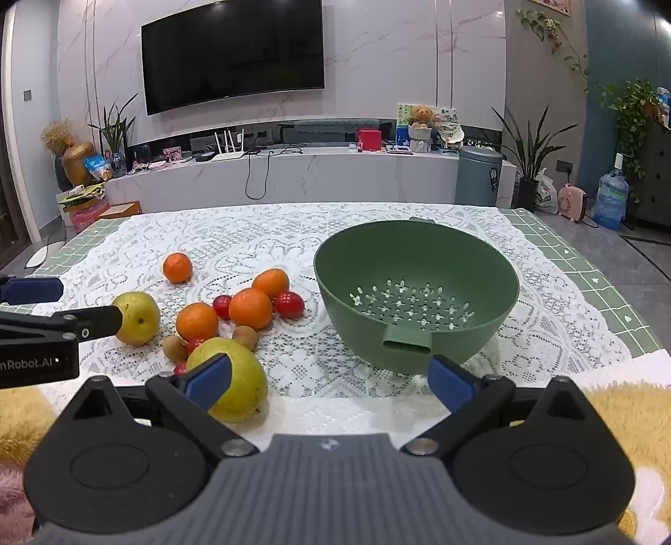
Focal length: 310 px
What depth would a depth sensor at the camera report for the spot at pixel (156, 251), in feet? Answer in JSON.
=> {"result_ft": 1.7}
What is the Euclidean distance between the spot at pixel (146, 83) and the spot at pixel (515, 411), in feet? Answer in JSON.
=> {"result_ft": 7.8}
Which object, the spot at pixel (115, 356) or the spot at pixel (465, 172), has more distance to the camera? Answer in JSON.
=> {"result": "spot at pixel (465, 172)"}
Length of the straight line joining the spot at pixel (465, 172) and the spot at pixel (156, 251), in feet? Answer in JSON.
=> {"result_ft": 5.1}
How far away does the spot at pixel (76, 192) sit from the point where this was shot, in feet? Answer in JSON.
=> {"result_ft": 5.4}
